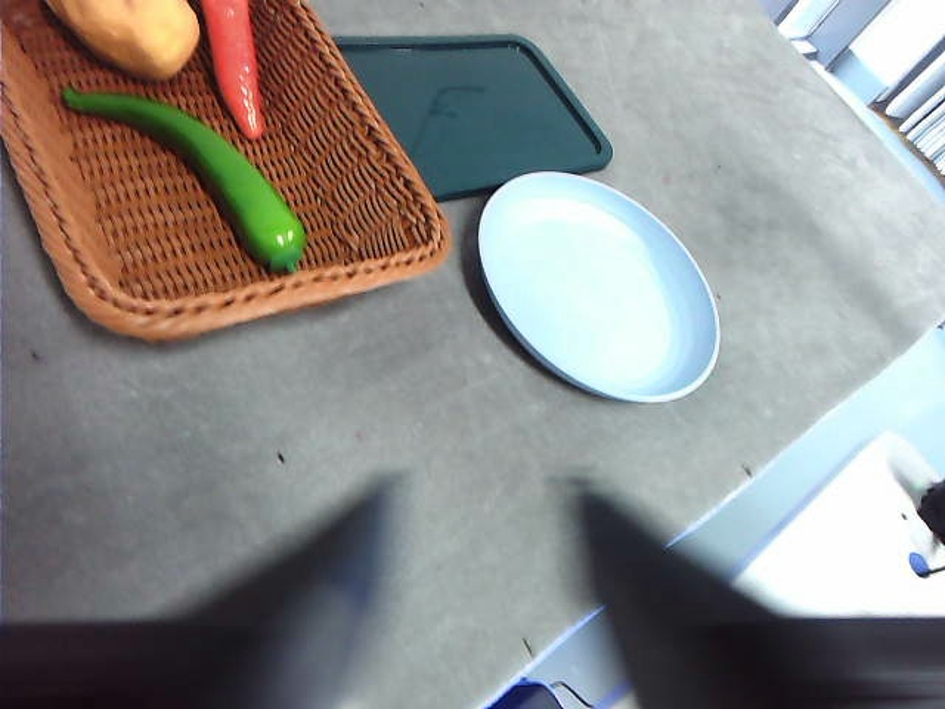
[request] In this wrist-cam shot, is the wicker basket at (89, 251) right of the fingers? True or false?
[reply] false
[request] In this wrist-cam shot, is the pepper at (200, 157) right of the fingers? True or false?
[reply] false
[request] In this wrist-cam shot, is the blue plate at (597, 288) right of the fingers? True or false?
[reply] true
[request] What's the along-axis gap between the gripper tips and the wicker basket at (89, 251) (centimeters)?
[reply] Roughly 18 centimeters ahead of the tips.
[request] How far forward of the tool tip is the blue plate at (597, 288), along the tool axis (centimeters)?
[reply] Around 37 centimeters to go.
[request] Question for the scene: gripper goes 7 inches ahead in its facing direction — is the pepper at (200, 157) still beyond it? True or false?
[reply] true
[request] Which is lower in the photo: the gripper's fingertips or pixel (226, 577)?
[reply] Pixel (226, 577) is lower in the photo.
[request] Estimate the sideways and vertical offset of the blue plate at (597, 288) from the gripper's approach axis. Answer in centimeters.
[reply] Move the gripper 9 centimeters to the right and 6 centimeters down.
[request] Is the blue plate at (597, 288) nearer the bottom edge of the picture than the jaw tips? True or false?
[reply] False.
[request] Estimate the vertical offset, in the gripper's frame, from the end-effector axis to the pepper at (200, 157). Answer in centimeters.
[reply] For the arm to point straight at the pepper at (200, 157), its up/down shift in the gripper's frame is 4 centimeters up.
